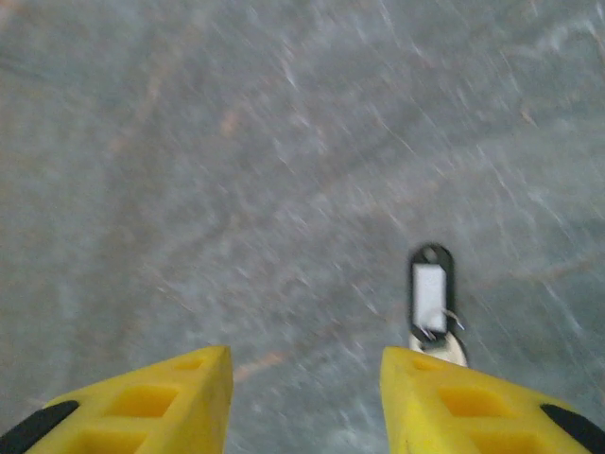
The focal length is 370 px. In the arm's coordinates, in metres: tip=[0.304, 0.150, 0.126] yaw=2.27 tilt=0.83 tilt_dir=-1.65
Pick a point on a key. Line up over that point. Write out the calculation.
Key: pixel (430, 296)
Spot straight below the gripper: (440, 313)
Gap right in the image ≈ -0.004 m
Gap up in the image ≈ 0.007 m
Image right, in the arm's axes = (cos(yaw), sin(yaw)) = (cos(2.27), sin(2.27)) = (-0.644, 0.765)
Image up, in the arm's axes = (-sin(yaw), cos(yaw)) = (-0.765, -0.644)
Move = gap right × image right + gap up × image up = -0.004 × (-0.644, 0.765) + 0.007 × (-0.765, -0.644) = (-0.003, -0.008) m
Target = tip + move = (0.304, 0.150) + (-0.003, -0.008) = (0.301, 0.142) m
Length of the move = √((-0.003)² + (-0.008)²) = 0.009 m
Already lined up (within 0.02 m)? 0.009 < 0.02, so yes
